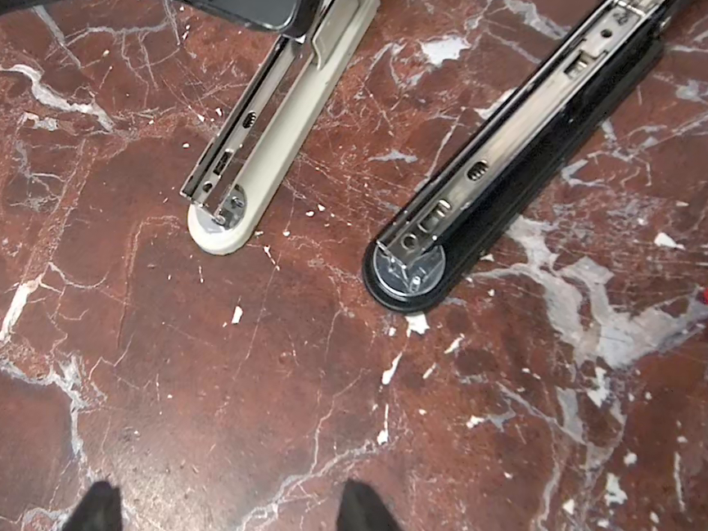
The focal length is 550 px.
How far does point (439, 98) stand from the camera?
0.899 feet

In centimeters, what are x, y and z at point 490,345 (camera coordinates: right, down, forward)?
(5.1, 2.8, 24.7)

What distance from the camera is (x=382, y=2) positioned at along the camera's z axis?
29.2cm

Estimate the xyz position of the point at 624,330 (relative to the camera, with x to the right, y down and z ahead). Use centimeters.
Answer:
(9.6, 2.0, 24.0)

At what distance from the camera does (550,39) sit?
0.888 feet

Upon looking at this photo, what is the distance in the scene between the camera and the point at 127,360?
0.899ft

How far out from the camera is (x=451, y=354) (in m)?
0.248

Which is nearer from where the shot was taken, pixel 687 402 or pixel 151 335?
pixel 687 402

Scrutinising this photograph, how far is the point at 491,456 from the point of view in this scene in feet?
0.781

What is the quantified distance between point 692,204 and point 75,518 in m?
0.241

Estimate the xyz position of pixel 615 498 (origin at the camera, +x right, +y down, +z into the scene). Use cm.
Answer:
(8.5, 7.3, 22.9)

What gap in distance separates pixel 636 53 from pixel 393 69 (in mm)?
99

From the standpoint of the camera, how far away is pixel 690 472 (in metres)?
0.227

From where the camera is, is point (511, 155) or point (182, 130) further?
point (182, 130)

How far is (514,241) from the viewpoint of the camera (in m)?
0.254

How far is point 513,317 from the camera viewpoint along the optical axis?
247mm

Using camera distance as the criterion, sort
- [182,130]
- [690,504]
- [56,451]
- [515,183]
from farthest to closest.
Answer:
[182,130]
[56,451]
[515,183]
[690,504]

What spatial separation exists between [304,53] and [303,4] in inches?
4.91

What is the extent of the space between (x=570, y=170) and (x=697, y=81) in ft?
0.188

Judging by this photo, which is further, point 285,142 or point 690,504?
point 285,142

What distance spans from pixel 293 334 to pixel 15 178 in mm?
212

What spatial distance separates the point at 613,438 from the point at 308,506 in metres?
0.115

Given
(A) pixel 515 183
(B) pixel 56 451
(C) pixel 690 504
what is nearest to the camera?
(C) pixel 690 504
